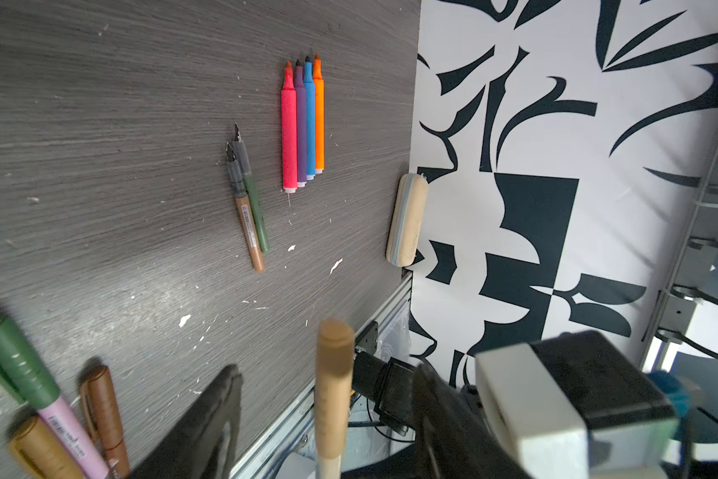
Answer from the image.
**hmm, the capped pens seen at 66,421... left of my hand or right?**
left

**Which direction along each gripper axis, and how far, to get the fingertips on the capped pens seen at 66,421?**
16.2 cm to the left / 9.9 cm down / 4.8 cm forward

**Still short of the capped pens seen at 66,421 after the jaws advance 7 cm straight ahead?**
no

